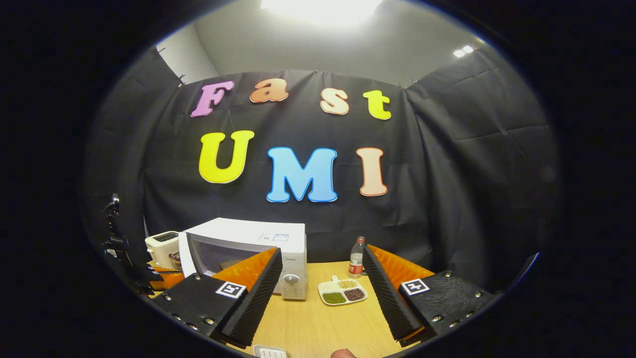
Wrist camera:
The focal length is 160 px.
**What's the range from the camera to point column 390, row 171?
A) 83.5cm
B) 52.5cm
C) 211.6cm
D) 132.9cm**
A

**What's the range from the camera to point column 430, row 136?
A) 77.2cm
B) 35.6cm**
A

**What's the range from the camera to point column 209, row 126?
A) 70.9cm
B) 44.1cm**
A

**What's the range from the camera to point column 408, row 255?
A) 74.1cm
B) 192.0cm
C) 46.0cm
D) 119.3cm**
A

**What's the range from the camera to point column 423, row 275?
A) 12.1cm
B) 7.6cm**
B

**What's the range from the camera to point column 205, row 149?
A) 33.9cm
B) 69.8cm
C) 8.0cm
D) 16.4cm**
B

